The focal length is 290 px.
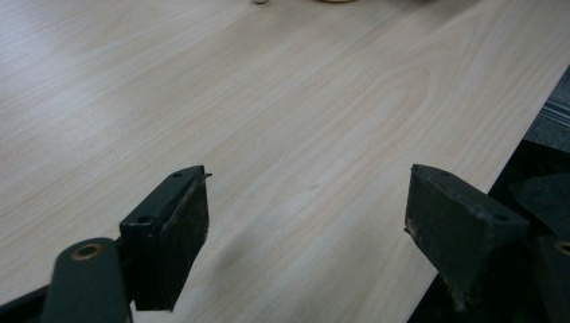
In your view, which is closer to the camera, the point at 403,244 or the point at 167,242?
the point at 167,242

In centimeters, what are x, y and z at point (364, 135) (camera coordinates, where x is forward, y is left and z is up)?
(15.0, -4.1, 1.4)

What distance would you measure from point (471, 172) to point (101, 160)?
179 mm

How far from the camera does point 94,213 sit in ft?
0.421

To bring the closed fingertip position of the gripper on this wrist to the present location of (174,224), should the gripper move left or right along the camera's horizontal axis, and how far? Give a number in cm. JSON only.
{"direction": "left", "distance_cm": 3.7}

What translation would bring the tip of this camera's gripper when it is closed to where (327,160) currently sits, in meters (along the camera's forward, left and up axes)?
(0.028, -0.011, 0.008)

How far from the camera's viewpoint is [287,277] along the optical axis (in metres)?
0.112

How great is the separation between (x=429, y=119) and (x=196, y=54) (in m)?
0.148

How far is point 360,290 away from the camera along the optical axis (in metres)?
0.109

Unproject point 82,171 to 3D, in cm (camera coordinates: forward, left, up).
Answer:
(14.1, 9.9, -0.5)

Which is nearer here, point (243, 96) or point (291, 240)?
point (291, 240)

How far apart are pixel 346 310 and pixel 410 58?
6.07 inches

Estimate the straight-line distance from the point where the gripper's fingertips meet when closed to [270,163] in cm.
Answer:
3.3

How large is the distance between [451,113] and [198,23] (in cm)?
18.0

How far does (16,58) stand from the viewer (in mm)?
194

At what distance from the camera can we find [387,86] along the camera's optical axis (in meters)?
0.170

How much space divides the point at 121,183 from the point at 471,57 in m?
0.215

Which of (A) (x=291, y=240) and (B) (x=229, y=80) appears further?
(B) (x=229, y=80)

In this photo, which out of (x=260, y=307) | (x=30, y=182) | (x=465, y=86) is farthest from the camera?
(x=465, y=86)

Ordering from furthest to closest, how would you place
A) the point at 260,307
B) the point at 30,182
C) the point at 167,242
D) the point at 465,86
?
the point at 465,86 > the point at 30,182 > the point at 260,307 > the point at 167,242

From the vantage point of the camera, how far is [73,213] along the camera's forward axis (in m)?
0.128

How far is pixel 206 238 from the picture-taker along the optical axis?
115 mm

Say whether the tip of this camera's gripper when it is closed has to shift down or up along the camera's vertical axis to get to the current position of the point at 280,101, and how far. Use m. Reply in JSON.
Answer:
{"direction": "up", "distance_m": 0.041}

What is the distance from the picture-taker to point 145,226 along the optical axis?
0.208ft

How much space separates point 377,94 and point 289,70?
0.180ft

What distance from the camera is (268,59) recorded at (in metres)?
0.187

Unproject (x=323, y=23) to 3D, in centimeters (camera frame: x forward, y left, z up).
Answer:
(20.9, -2.7, 9.9)
